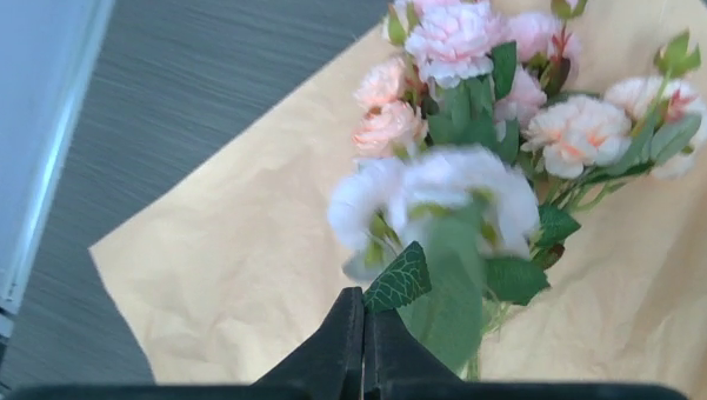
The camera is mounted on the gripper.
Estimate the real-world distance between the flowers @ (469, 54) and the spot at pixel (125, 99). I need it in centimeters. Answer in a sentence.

Measured point to point, the flowers @ (469, 54) and the spot at pixel (125, 99) are 37.2 cm apart.

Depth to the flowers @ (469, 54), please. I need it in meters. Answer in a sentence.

The camera is separated from the flowers @ (469, 54) by 0.352 m.

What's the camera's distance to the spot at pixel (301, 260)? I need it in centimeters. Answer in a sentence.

From the lens, the spot at pixel (301, 260) is about 46.4 cm away.

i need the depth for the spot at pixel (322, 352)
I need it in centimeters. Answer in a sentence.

The camera is separated from the spot at pixel (322, 352) by 9.1 cm.

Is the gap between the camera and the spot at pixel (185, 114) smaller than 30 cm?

No

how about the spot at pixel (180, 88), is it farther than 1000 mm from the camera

No

